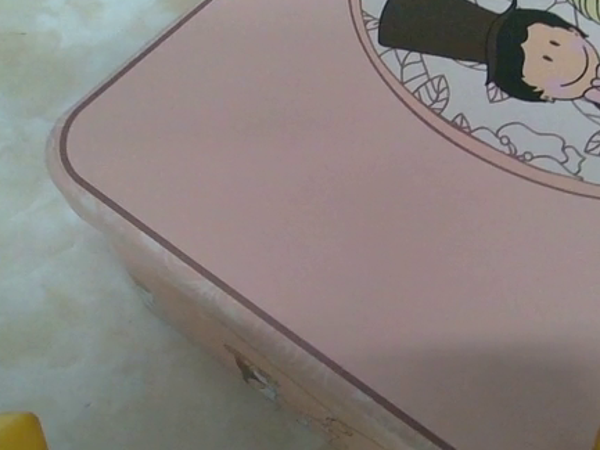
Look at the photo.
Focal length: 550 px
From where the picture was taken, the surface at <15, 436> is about 3.4 in away.
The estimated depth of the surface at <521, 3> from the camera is 5.7 in.
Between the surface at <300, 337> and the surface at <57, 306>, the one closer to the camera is the surface at <300, 337>.
